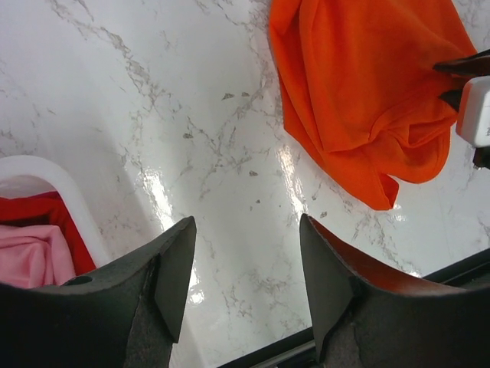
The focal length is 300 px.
[request] Against the white plastic basket at [26, 175], is the orange cloth at [361, 87] positioned right or left in this shot?
[reply] right
[request] Picture-wise, does getting the white plastic basket at [26, 175] to the orange cloth at [361, 87] require moving it down or up?
[reply] up
[request] Which way, closer to the camera or farther from it, must the orange cloth at [361, 87] be carried to arrive at the white plastic basket at [26, 175]?
[reply] closer
